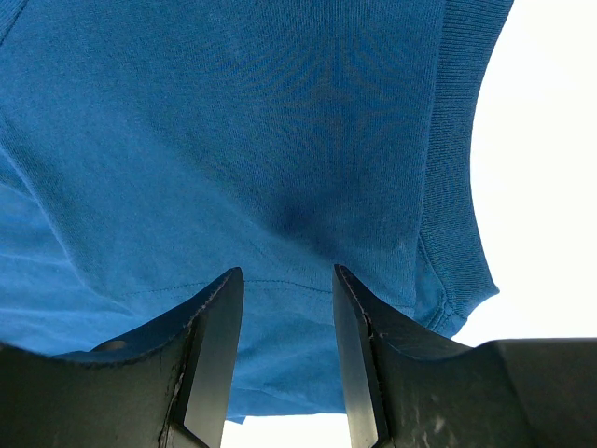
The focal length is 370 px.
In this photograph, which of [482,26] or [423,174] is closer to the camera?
[482,26]

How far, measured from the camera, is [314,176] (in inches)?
5.41

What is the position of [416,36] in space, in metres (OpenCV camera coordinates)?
(0.032, -0.053, 0.102)

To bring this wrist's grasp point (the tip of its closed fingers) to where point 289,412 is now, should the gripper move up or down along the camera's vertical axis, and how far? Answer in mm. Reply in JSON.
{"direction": "down", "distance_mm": 103}

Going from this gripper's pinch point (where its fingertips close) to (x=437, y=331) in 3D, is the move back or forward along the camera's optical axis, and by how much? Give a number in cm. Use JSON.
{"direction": "forward", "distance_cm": 2.3}

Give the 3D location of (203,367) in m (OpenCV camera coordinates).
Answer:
(-0.024, 0.035, 0.092)

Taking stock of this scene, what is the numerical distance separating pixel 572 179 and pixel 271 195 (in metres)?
0.113

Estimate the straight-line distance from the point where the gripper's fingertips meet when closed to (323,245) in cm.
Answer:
2.2

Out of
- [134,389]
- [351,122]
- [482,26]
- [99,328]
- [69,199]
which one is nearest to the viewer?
[134,389]

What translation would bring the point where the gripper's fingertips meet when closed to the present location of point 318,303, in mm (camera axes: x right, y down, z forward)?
(14, 19, 33)

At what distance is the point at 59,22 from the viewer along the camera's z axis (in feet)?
0.358

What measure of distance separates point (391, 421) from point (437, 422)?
0.019 meters

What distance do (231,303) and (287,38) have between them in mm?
87

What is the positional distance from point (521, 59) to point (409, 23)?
0.130 ft

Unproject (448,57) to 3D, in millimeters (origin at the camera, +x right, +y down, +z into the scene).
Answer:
(43, -49, 105)

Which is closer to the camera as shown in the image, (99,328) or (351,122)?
(351,122)

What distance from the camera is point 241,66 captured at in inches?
4.43

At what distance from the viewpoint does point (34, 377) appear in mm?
39

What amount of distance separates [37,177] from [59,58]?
0.152 feet

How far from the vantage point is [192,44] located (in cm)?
11.0

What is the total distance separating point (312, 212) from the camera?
5.90 inches

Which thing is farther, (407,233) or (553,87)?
(407,233)

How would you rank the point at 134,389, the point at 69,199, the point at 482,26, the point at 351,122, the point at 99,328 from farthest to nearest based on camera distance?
the point at 99,328
the point at 69,199
the point at 351,122
the point at 482,26
the point at 134,389

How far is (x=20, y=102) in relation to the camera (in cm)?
12.4

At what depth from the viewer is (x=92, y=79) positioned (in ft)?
0.389

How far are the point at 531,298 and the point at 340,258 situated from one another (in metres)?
0.101

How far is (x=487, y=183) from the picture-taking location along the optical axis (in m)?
0.142
